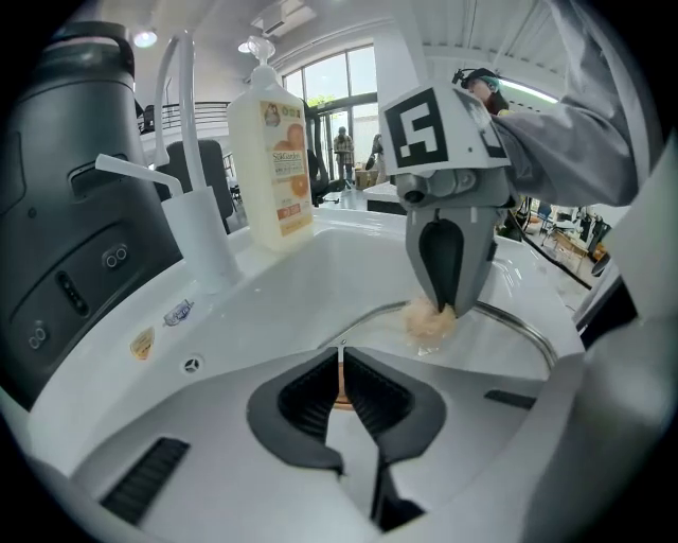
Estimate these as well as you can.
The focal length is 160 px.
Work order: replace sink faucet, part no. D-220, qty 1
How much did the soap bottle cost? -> I can't tell the bottle's price from the photo.
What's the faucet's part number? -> D-220
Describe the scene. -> A fisheye view shows a white sink with a gripper in the foreground and a second gripper holding a tan, fluffy scrubber over a glass dish or lid with a metal rim. A large pump bottle with an orange-fruit label stands on the sink's edge beside a white faucet. Behind it is a bright room with big windows and a few people.
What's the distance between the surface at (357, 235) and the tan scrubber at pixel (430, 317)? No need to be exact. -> Approx. 180 mm.
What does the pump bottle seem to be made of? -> Translucent plastic
